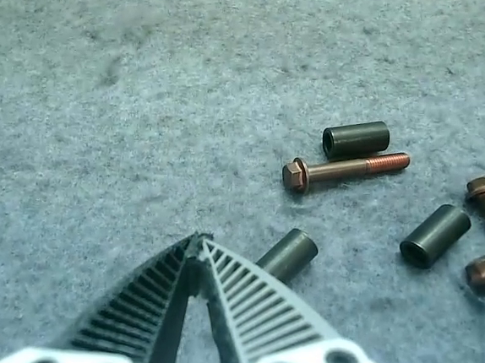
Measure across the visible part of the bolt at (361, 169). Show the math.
Real size ≈ 7.5 cm
Opposite edges: (283, 176), (408, 165)
Size in pixels = √((408 - 283)² + (176 - 165)²) = 125 px
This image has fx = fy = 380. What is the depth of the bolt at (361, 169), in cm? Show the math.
Distance from the camera = focal length × real size / size in pixels = 380 × 7.5 / 125 = 22.8 cm
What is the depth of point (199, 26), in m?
0.283
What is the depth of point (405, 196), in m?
0.219
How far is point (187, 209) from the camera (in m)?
0.214
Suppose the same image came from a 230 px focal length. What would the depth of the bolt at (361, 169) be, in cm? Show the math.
Distance from the camera = focal length × real size / size in pixels = 230 × 7.5 / 125 = 13.8 cm
